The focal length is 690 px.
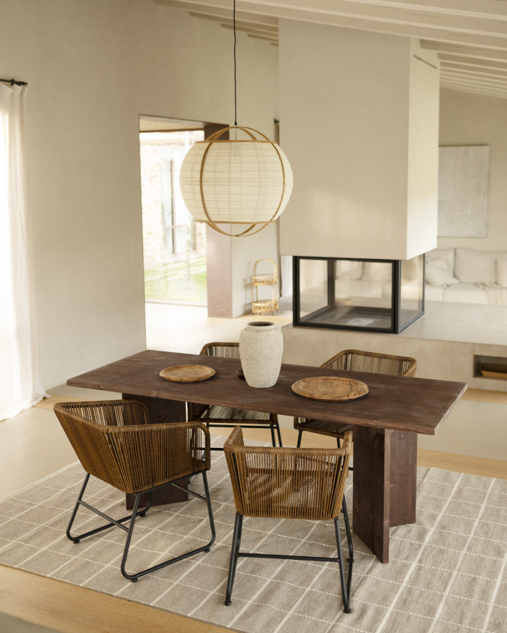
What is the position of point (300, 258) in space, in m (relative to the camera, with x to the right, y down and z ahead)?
(0.40, -0.49, 5.88)

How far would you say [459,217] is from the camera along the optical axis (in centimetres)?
834

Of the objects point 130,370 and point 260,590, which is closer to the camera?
point 260,590

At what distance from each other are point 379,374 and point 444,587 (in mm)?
1067

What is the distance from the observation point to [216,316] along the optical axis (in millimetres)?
8664

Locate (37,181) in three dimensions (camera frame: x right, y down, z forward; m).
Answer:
(-1.69, -1.06, 5.41)

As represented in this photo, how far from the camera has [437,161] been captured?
6.23m

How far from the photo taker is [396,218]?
5406mm

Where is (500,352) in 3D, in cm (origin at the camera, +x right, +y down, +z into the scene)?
(190, 28, 531)

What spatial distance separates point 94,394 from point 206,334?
2.25 metres

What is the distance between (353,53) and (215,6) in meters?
1.45

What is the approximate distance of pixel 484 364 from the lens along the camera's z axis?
5.46m

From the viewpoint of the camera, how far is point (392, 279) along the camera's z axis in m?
5.59

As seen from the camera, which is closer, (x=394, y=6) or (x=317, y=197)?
(x=394, y=6)

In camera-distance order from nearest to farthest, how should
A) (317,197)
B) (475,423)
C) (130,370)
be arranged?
1. (130,370)
2. (475,423)
3. (317,197)

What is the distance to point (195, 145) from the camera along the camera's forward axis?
300 cm

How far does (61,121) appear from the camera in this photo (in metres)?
5.59

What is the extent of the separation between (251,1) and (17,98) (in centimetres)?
183

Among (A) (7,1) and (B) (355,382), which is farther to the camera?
(A) (7,1)

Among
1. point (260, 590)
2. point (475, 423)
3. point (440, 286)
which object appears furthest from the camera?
point (440, 286)

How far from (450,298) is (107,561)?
18.6ft

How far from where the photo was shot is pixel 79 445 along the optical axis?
9.70 feet

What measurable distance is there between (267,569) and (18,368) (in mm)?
2968
